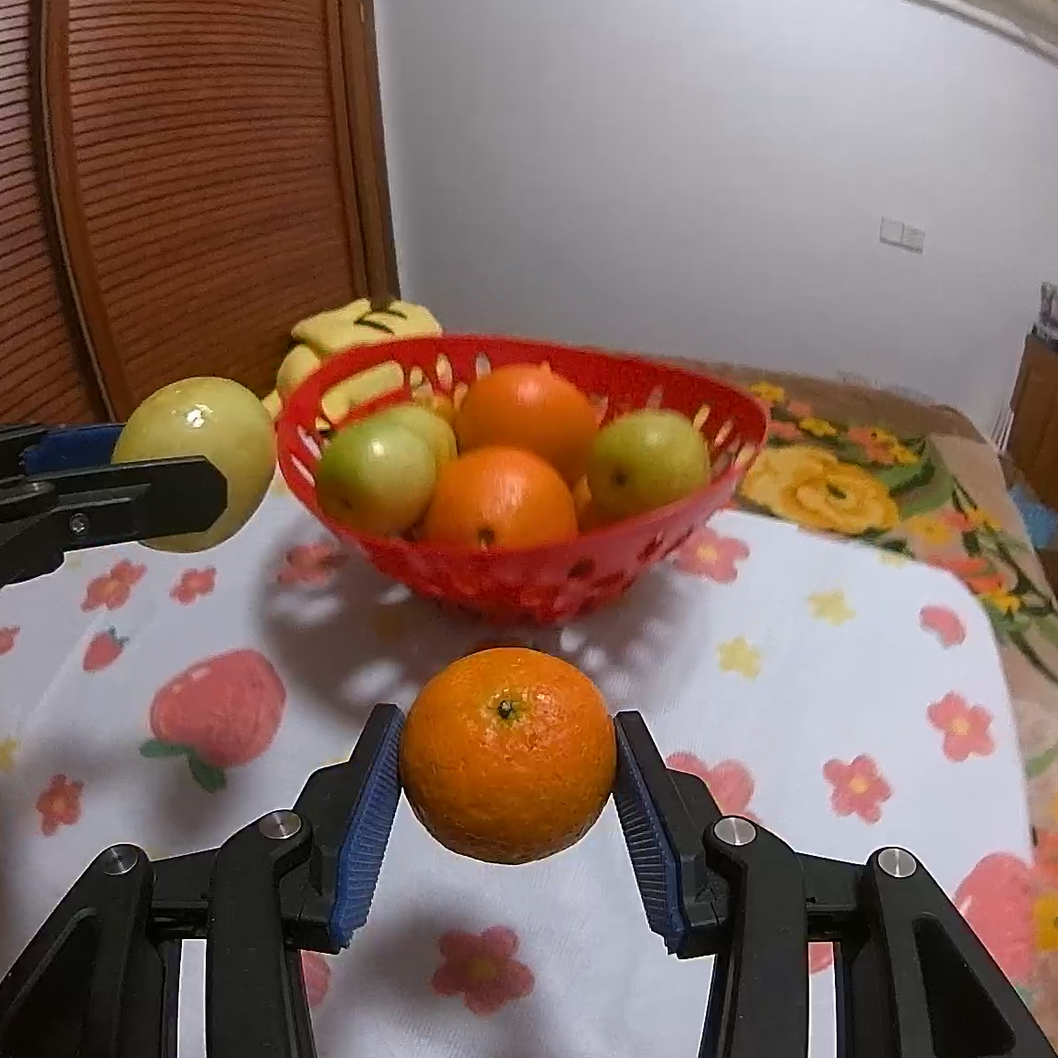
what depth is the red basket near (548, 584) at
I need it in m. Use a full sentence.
The depth of the red basket near (548, 584) is 0.211 m.
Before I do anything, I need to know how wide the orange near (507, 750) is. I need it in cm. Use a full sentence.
The orange near (507, 750) is roughly 4.3 cm across.
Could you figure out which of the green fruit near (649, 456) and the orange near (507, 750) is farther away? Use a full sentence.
Checking the green fruit near (649, 456) against the orange near (507, 750), the farther from the camera turns out to be the green fruit.
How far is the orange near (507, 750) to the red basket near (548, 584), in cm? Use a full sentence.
The 3D distance between the orange near (507, 750) and the red basket near (548, 584) comes to 11.7 cm.
